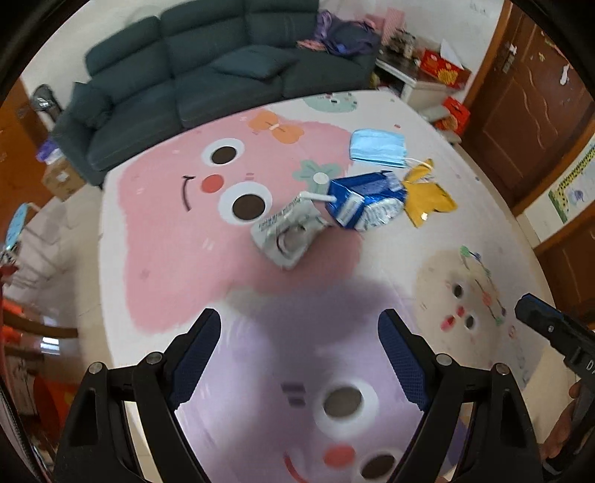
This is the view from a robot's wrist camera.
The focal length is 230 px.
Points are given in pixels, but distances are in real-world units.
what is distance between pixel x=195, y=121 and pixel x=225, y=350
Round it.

around 115 cm

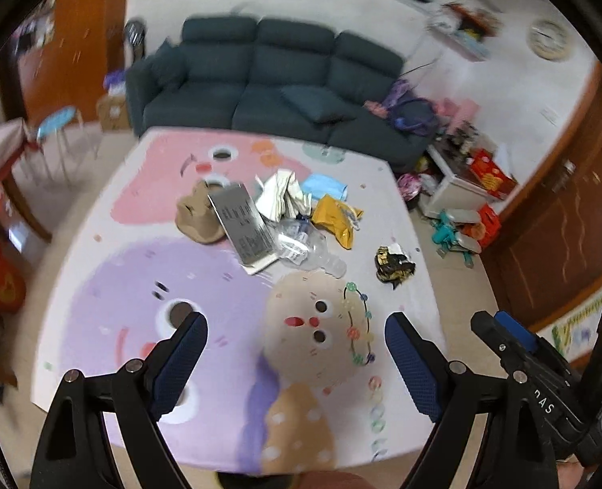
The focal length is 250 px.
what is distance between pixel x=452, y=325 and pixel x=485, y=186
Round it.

around 99 cm

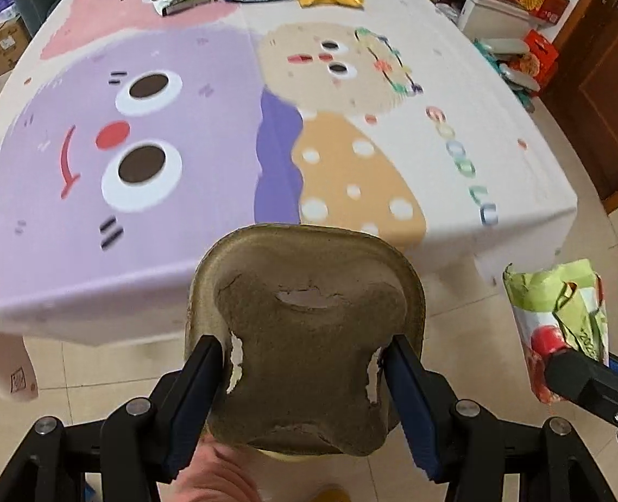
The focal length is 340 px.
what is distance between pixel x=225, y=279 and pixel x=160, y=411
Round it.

around 5 cm

